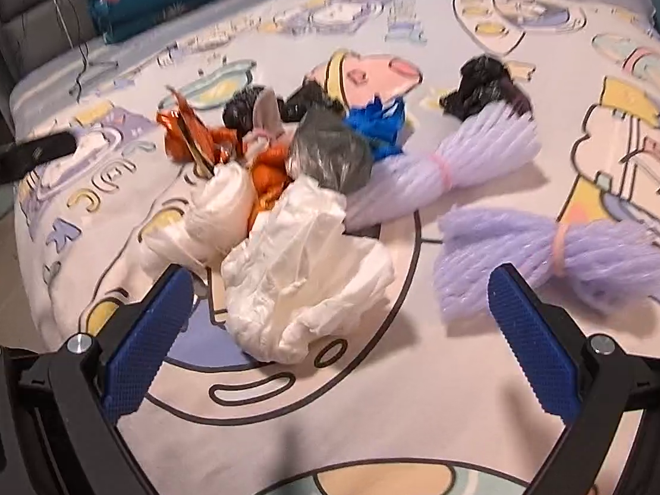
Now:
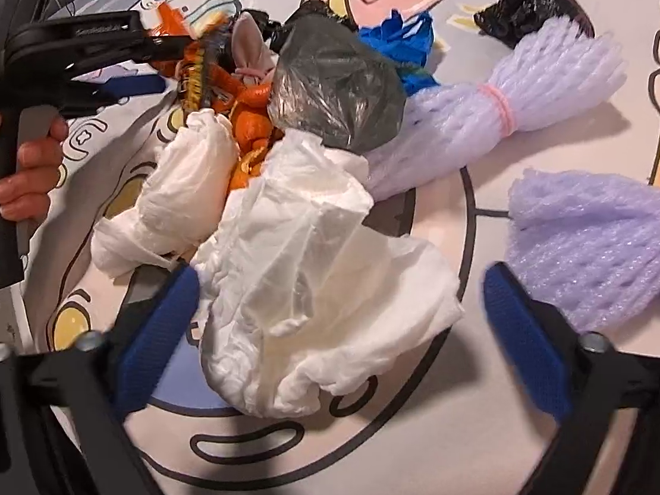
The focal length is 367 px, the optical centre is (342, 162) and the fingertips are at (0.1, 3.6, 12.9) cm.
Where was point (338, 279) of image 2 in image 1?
[325, 262]
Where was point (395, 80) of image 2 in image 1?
[368, 151]
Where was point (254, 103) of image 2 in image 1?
[270, 160]
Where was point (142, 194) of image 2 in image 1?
[186, 214]
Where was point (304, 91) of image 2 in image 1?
[307, 154]
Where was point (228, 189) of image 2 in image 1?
[252, 214]
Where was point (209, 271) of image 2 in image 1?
[240, 264]
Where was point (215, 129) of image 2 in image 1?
[244, 174]
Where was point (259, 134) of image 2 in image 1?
[272, 182]
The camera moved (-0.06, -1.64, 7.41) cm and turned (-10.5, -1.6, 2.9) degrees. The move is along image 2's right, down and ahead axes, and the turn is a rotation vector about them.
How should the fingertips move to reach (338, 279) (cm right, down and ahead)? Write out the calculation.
Match in image 1: (325, 262)
Lens distortion: small
Without the rotation = (325, 262) rotated by (10.5, 1.6, -2.9) degrees = (339, 193)
Disparity in y = 193 - 279 = -86 px
Pixels from centre = 193 - 162 = 31 px
Depth = (focal length * move down - pixels from centre * move ahead) / disparity = (367 * (-1.64) - 31 * 7.41) / (-86) = (-601.88 - 229.71) / (-86) = -831.59 / (-86) = 9.7 cm
Right of the camera = (x - centre x) * depth / focal length = (338 - 342) * 9.7 / 367 = -0.1 cm
Down from the camera = (y - centre y) * depth / focal length = (279 - 162) * 9.7 / 367 = 3.1 cm
From the fingertips = (right, down, depth) - fingertips = (-0.1, 3.1, 9.7) - (0.1, 3.6, 12.9) = (-0.2, -0.5, -3.2) cm
Between the fingers? maybe
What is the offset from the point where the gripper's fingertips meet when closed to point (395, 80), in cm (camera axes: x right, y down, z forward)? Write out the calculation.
Match in image 1: (368, 151)
Lens distortion: too large to triangulate
Depth ~ 12.3 cm
Right of the camera = (x - centre x) * depth / focal length = (395 - 342) * 12.3 / 367 = 1.8 cm
Down from the camera = (y - centre y) * depth / focal length = (80 - 162) * 12.3 / 367 = -2.7 cm
From the fingertips = (right, down, depth) - fingertips = (1.8, -2.7, 12.3) - (0.1, 3.6, 12.9) = (1.7, -6.3, -0.6) cm
Between the fingers? no
